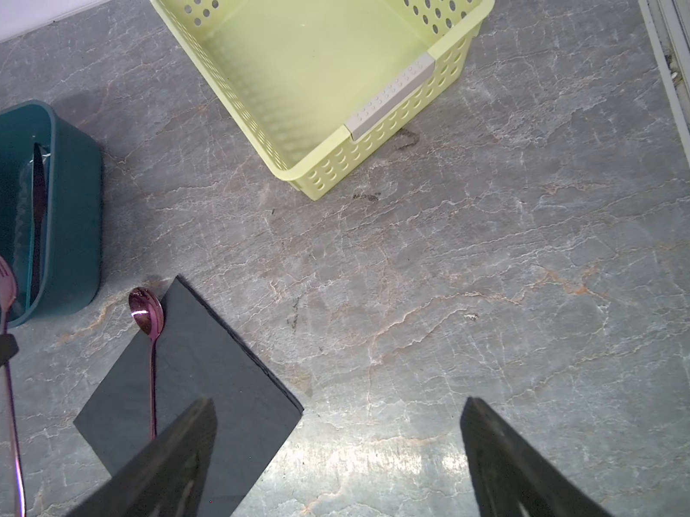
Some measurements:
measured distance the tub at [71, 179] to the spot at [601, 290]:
543 mm
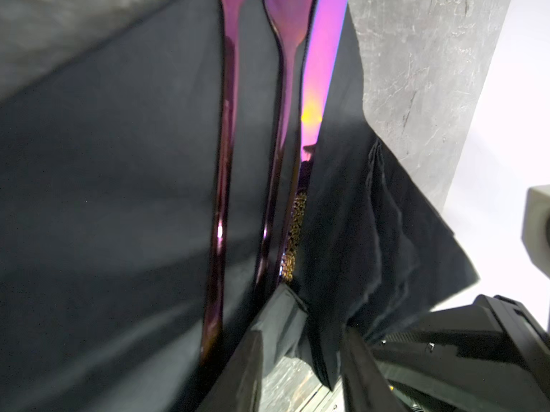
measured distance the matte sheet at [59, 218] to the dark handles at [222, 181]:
44 mm
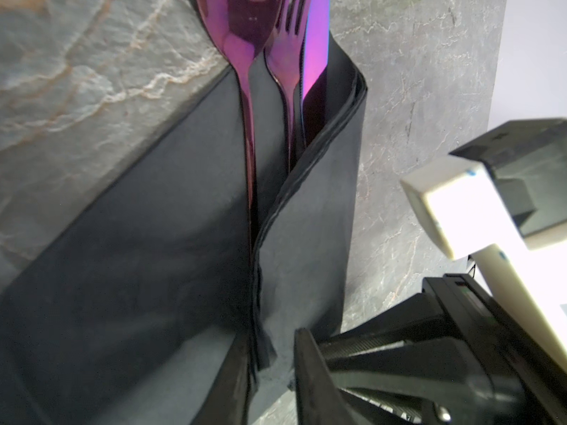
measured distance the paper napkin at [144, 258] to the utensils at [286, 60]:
102 mm
